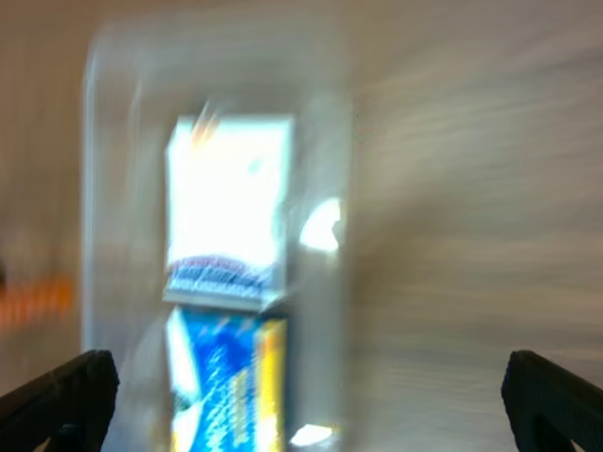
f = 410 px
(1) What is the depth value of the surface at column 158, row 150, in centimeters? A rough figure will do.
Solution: 32 centimeters
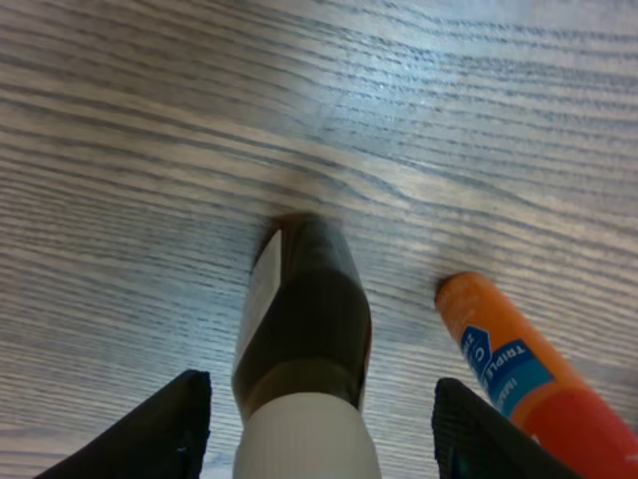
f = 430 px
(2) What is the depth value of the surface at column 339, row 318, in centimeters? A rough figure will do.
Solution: 12 centimeters
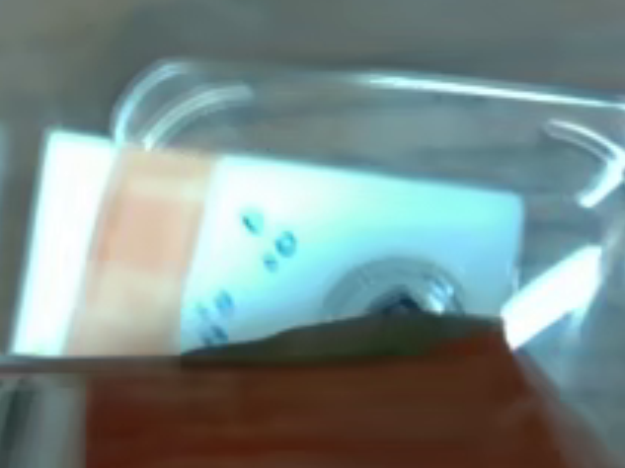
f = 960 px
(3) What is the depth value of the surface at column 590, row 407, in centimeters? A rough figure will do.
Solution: 19 centimeters
